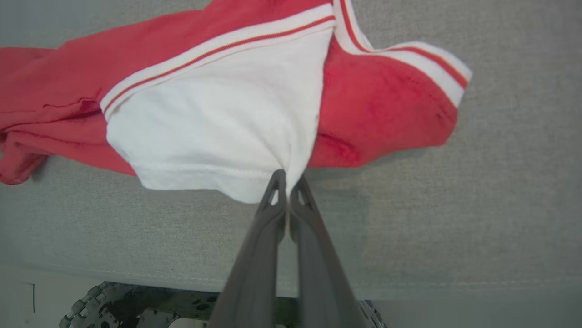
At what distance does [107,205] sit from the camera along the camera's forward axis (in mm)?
172

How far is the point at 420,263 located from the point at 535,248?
5.9 cm

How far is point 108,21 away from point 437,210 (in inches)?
11.05

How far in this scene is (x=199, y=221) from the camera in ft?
0.499

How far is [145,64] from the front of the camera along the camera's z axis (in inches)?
5.87

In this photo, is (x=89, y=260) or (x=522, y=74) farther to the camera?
(x=89, y=260)

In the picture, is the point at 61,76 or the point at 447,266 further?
the point at 61,76

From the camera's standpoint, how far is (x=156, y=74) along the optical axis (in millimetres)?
145

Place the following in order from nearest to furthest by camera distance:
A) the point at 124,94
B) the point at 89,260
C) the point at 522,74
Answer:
the point at 522,74 → the point at 124,94 → the point at 89,260

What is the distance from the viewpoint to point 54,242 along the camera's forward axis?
0.183m

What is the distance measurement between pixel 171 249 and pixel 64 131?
12.0 cm

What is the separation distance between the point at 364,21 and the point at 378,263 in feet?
0.470

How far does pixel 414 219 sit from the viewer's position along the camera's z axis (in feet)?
0.410

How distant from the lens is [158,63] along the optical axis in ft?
0.485

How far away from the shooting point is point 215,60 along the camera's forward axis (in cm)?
14.2

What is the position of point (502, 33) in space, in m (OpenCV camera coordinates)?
(0.113, -0.068, 0.112)

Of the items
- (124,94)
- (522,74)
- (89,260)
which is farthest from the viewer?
(89,260)

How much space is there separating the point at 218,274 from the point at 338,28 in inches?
6.92

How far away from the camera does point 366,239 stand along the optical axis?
13.2 cm

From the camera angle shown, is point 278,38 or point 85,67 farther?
point 85,67

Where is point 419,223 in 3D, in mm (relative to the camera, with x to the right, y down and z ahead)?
(74, 35, 124)

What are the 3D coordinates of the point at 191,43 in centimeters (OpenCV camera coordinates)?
(-6.5, -7.8, 14.6)

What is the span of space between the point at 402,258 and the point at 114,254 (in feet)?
0.675
